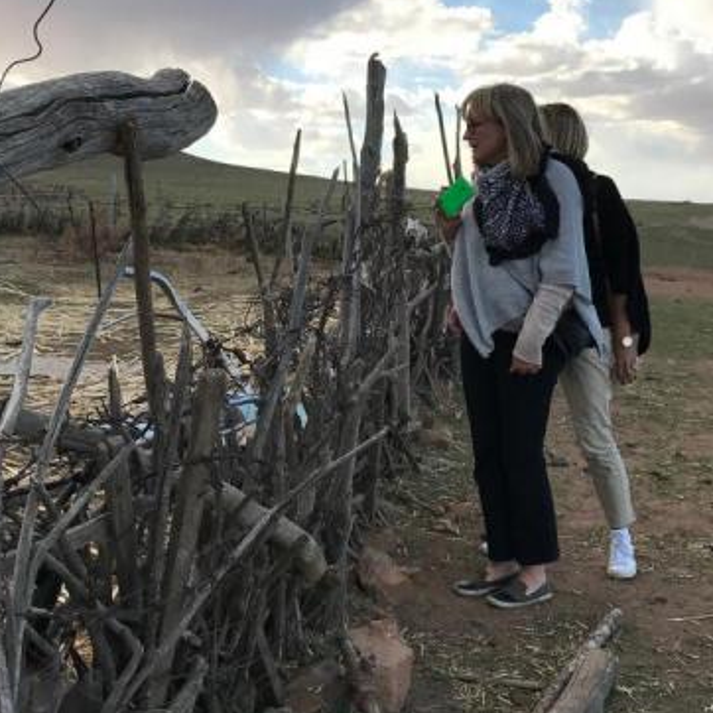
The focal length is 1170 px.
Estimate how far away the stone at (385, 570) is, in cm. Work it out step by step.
Edges: (359, 554), (404, 589)
Physical size ≈ 20.1 cm
Size in the image = √((404 - 359)² + (589 - 554)²) = 57 px
Distance from the camera = focal length · physical size / size in the image = 1170 · 20.1 / 57 = 412.6 cm
